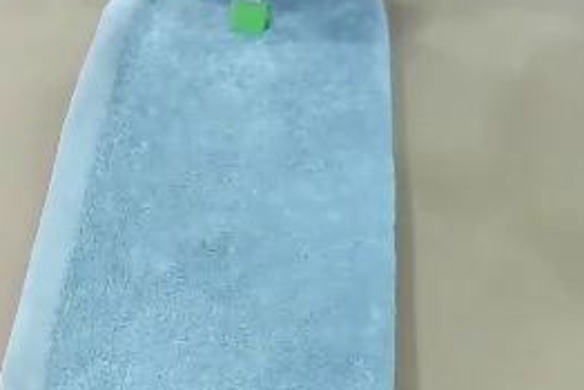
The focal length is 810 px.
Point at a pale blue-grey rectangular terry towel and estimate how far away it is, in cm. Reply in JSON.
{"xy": [199, 359], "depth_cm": 35.8}
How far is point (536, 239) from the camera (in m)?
0.395
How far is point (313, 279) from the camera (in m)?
0.380
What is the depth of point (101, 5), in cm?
49.9
